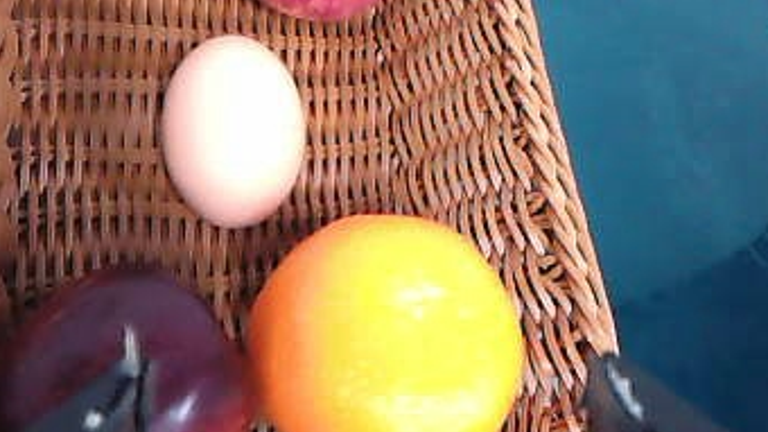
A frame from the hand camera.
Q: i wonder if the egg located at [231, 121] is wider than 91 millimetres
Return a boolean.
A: false
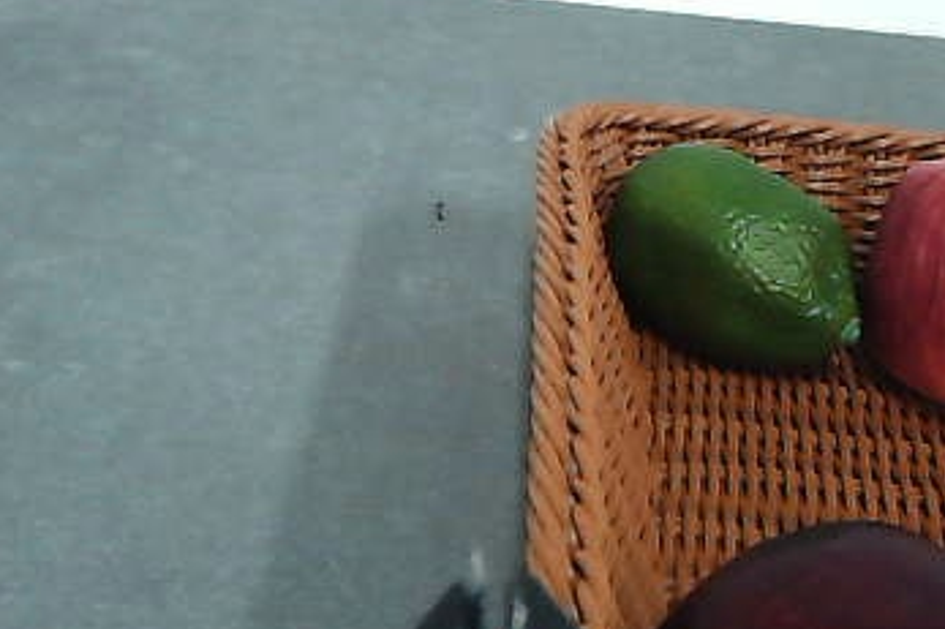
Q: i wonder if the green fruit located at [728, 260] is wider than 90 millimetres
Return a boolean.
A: false
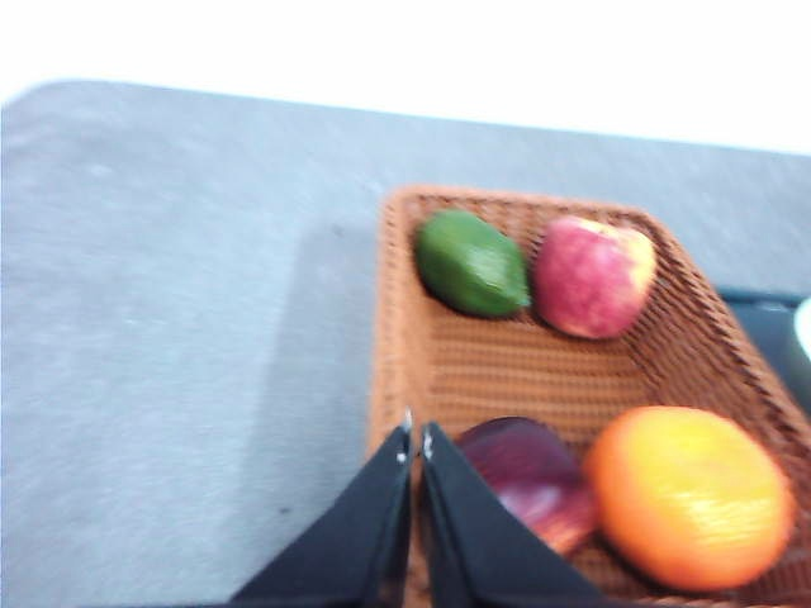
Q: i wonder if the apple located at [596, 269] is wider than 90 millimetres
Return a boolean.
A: false
